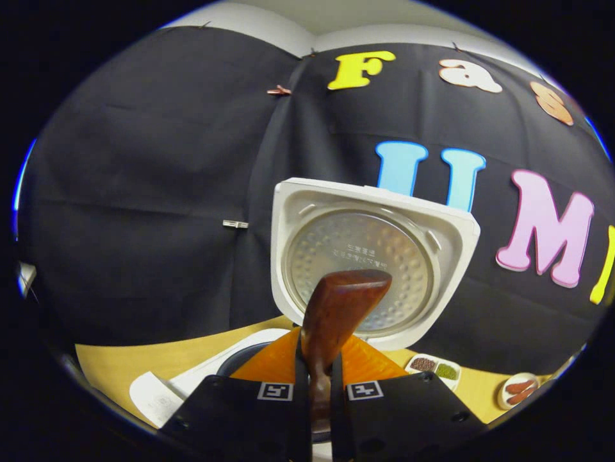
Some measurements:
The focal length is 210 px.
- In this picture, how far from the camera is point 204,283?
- Depth: 81.2 cm.
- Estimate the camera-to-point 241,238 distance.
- Approximately 76.9 cm.
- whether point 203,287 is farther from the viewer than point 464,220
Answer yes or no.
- Yes.
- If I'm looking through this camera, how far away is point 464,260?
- Estimated at 15.8 cm.
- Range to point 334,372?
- About 7.7 cm from the camera.
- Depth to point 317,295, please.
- That's 8.4 cm.
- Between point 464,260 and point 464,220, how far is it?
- Roughly 4.6 cm in a straight line.
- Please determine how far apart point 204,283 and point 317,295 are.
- My estimate is 89.8 cm.
